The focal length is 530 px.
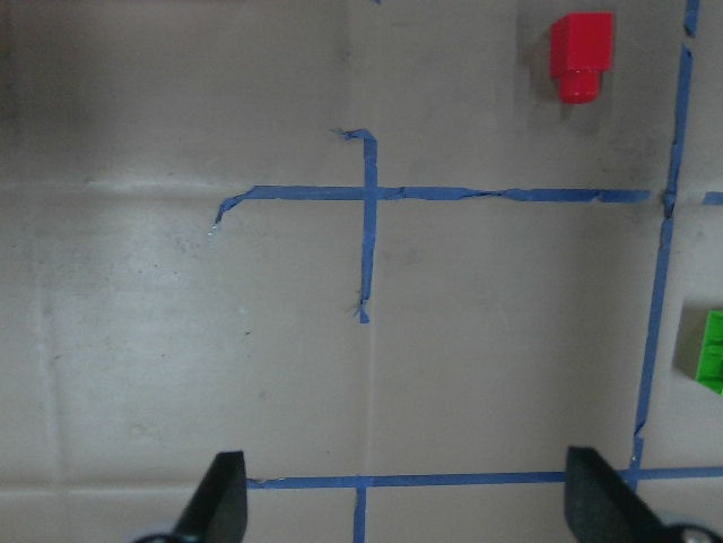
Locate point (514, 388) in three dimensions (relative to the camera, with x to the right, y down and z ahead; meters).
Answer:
(0.126, 0.097, 0.438)

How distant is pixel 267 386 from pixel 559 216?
269 millimetres

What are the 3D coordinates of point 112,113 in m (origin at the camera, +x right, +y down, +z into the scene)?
(-0.180, -0.113, 0.377)

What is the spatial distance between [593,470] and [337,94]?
1.048 feet

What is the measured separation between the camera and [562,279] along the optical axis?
42.2cm

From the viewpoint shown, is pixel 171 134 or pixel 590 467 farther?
pixel 171 134

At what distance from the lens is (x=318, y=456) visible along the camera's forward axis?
0.439m

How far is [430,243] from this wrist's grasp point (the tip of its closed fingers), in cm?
26.5

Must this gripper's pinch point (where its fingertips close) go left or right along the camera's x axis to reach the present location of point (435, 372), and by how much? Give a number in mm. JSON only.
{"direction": "right", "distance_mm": 47}

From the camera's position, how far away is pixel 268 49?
14.74 inches

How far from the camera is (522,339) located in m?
0.430

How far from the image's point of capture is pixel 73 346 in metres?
0.408

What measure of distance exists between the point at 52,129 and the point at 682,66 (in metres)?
0.469

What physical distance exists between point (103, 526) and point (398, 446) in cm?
25.7

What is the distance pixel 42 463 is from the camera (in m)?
0.425

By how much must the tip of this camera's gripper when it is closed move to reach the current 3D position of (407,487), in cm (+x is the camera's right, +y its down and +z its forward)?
(2.5, 12.7, 29.0)

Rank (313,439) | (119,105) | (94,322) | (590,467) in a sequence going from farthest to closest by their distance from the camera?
(313,439)
(94,322)
(119,105)
(590,467)

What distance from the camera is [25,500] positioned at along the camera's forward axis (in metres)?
0.430

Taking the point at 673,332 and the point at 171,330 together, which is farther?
the point at 673,332

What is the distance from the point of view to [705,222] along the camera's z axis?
42.0cm

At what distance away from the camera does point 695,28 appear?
0.390 meters

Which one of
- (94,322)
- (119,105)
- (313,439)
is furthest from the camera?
(313,439)

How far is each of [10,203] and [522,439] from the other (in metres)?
0.444

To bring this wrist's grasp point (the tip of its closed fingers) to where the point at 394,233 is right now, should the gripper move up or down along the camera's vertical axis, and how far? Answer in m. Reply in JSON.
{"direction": "up", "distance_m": 0.087}

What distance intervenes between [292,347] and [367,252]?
0.319 ft

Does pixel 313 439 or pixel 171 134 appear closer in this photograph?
pixel 171 134

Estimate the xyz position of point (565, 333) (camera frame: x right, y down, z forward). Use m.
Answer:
(0.165, 0.051, 0.431)
